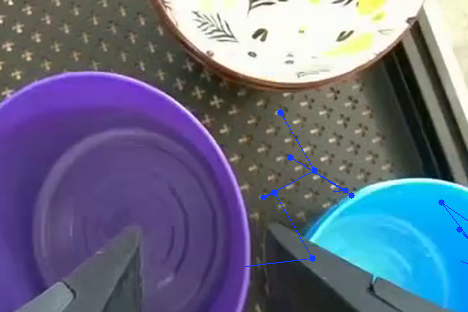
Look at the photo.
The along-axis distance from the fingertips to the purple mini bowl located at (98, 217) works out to 0.09 m.
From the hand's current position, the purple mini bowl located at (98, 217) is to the left.
